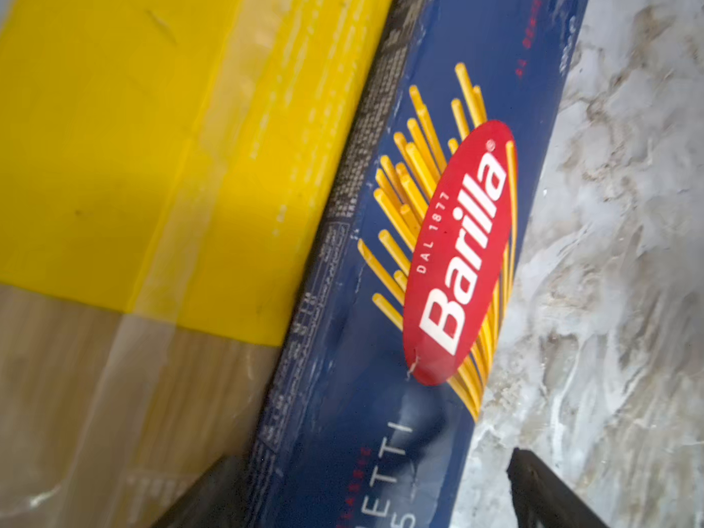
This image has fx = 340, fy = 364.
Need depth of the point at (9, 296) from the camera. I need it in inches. Roughly 3.1 in from the viewpoint.
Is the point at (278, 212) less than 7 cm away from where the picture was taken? No.
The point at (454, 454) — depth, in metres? 0.110 m or so.
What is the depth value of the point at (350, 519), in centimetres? I'd estimate 9.6 cm.
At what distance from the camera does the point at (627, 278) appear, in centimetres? The camera is 21.5 cm from the point at (627, 278).
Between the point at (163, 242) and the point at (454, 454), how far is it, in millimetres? About 106 mm, straight-line.
